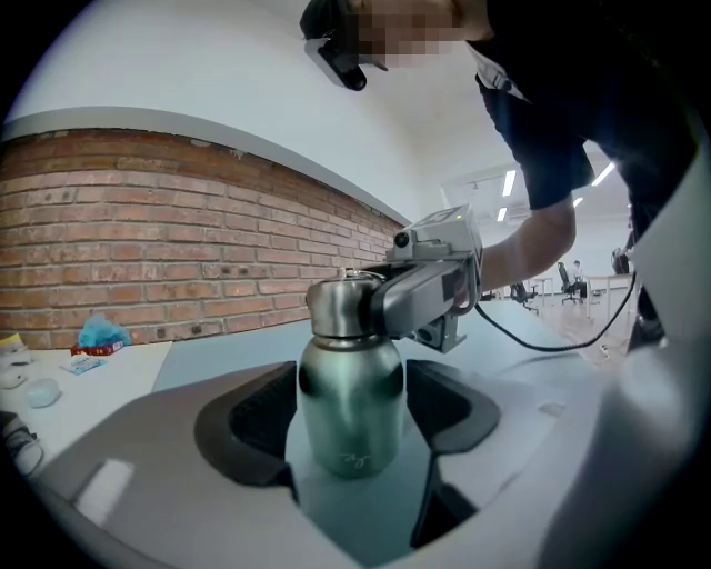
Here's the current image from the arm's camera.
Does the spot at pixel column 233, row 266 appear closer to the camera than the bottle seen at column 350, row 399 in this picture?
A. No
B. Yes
A
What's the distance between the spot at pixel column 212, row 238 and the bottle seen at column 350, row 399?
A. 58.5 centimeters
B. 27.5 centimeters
A
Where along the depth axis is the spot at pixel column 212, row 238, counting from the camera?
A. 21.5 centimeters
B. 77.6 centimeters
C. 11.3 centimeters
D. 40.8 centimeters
D
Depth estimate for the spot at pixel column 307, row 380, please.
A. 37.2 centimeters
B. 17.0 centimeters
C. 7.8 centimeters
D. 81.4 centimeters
C
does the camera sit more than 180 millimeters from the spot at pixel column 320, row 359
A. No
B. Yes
A
